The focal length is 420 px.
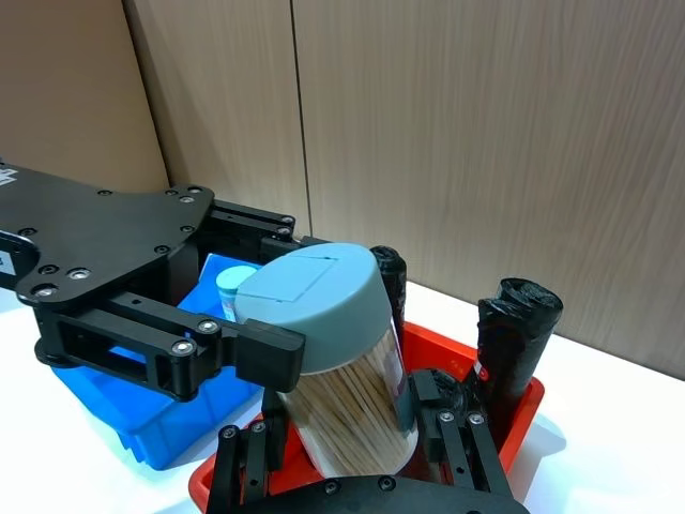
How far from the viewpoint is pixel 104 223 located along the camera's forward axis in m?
0.149

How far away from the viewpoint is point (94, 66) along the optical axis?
0.738 metres

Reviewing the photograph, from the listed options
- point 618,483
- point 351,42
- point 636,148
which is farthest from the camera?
point 351,42

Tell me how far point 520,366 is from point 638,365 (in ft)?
0.825

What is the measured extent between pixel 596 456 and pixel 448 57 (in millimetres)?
416

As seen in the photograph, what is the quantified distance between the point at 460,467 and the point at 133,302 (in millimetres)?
109

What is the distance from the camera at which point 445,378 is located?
9.43 inches

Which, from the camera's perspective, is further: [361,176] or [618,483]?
[361,176]

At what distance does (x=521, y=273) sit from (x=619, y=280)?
10.0 centimetres

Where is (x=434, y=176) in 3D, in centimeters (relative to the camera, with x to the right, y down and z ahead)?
(11.6, -10.1, 52.4)

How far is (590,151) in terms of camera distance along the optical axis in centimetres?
40.6

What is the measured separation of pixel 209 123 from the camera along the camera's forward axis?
0.756 meters

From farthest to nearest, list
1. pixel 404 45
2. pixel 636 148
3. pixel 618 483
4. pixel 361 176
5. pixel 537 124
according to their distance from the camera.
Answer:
1. pixel 361 176
2. pixel 404 45
3. pixel 537 124
4. pixel 636 148
5. pixel 618 483

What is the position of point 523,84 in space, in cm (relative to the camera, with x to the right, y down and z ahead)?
(18.3, -17.3, 41.8)

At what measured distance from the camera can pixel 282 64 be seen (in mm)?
597

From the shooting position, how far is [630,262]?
1.400 ft

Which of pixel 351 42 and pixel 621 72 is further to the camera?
pixel 351 42

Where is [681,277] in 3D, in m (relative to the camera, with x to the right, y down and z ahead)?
(0.330, 0.020, 0.405)

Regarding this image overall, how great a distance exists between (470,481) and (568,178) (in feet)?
1.289

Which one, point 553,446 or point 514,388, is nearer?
point 514,388

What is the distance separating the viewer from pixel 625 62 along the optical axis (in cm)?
36.1

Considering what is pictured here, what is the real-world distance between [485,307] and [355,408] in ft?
0.665

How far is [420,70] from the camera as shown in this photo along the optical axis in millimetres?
477
